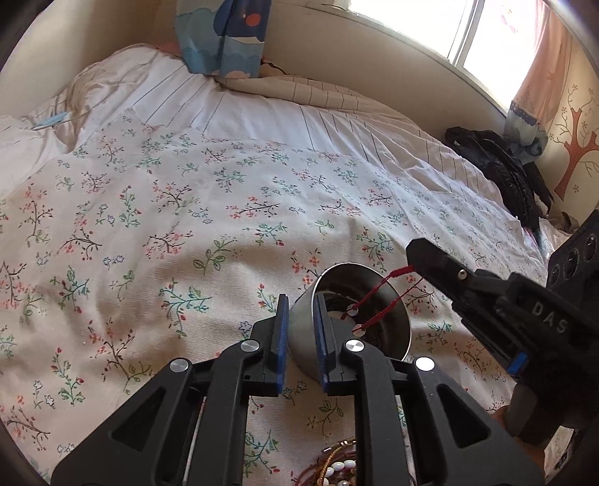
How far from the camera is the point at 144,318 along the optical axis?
154 millimetres

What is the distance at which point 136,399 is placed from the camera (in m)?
0.045

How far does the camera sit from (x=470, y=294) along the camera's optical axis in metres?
0.097

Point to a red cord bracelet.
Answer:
(380, 313)

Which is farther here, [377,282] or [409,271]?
[377,282]

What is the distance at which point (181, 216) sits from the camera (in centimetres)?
23.0

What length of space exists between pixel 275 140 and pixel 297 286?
0.350 m

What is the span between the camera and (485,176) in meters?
0.630

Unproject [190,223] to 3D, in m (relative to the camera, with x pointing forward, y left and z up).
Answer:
(0.221, 0.111, 0.021)

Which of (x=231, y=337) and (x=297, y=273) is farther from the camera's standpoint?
(x=297, y=273)

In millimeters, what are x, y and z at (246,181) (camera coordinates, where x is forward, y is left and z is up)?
(308, 71, 86)

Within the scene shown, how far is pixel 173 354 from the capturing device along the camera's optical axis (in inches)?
5.29

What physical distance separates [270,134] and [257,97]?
0.276 metres

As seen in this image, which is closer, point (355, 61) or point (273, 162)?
point (273, 162)

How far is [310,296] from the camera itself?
6.33 inches

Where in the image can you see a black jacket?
(498,168)

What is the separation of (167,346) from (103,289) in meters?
0.096

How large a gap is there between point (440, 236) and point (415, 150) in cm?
42.3

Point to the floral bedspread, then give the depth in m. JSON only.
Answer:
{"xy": [150, 209], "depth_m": 0.239}

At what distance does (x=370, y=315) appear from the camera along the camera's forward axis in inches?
8.04
